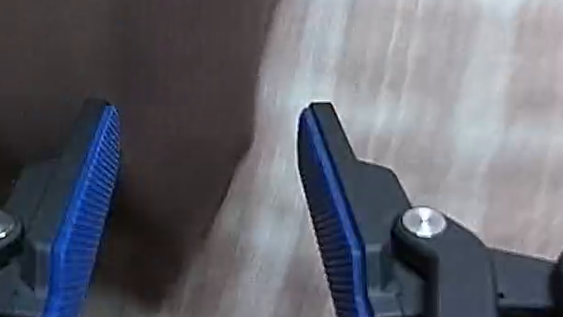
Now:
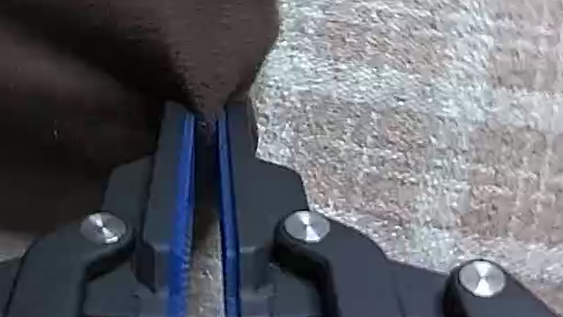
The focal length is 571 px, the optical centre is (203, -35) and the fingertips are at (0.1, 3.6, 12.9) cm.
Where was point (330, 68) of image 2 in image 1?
[350, 93]
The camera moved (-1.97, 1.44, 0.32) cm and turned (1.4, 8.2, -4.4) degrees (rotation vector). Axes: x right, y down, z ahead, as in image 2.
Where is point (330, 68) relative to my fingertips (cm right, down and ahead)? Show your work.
In image 1: (350, 93)
Lens distortion: small
With the camera's turn undone = (350, 93) rotated by (-1.4, -8.2, 4.4) degrees = (256, 112)
Parallax in x = 256 − 330 = -74 px
Pixels from centre = 256 − 203 = 53 px
Depth = (focal length × move right − pixels from centre × move ahead) / parallax = (571 × (-1.97) − 53 × 0.32) / (-74) = (-1124.87 − 16.96) / (-74) = -1141.83 / (-74) = 15.4 cm
Right of the camera = (x − centre x) × depth / focal length = (330 − 203) × 15.4 / 571 = 3.4 cm
Down from the camera = (y − centre y) × depth / focal length = (68 − (-35)) × 15.4 / 571 = 2.8 cm
Offset = (right, down, depth) − fingertips = (3.4, 2.8, 15.4) − (0.1, 3.6, 12.9) = (3.3, -0.8, 2.5) cm
Between the fingers? no
